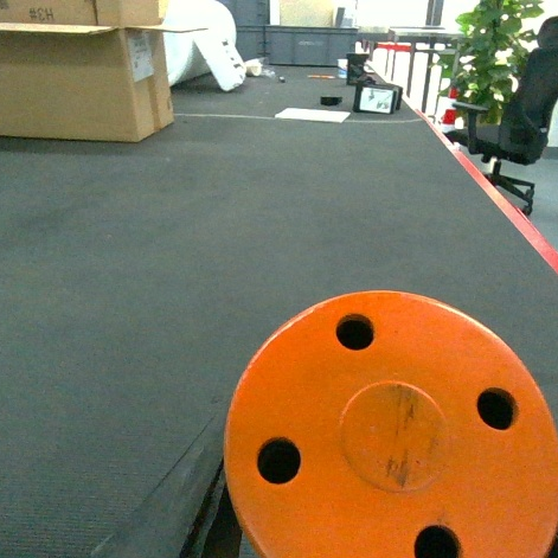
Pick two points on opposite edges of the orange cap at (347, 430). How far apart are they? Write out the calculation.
Real span ≈ 4.6 cm
Edges: (226, 430), (555, 430)
Apparent span = 555 - 226 = 329 px
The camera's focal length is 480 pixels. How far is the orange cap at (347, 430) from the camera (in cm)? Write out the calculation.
Distance from the camera = focal length * real span / apparent span = 480 * 4.6 / 329 = 6.7 cm
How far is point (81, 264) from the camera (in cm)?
61.7
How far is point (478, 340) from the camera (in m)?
0.068
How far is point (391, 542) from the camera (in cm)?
6.2
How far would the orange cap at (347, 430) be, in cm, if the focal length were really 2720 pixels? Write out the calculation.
Distance from the camera = focal length * real span / apparent span = 2720 * 4.6 / 329 = 38.0 cm
